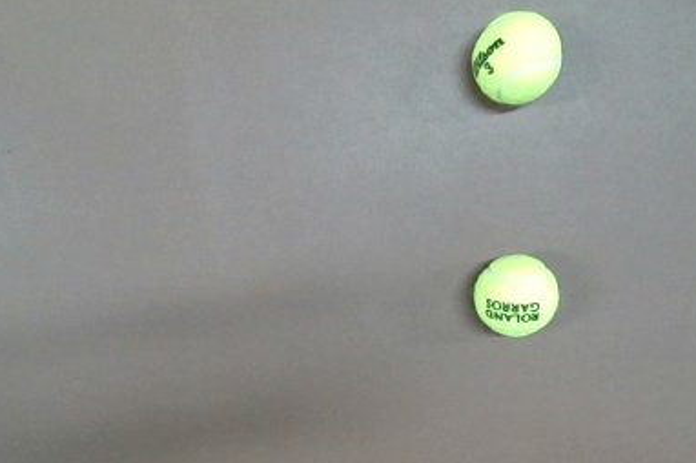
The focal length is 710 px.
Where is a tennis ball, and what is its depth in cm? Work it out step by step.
Location: (518, 46)
Edge pixels: (516, 11), (516, 104)
Apparent size = 104 − 11 = 93 px
Physical size ≈ 6.7 cm
Depth = focal length × physical size / apparent size = 710 × 6.7 / 93 = 51.2 cm
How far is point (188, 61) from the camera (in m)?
0.586
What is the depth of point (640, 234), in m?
0.609
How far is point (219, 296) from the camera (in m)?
0.629
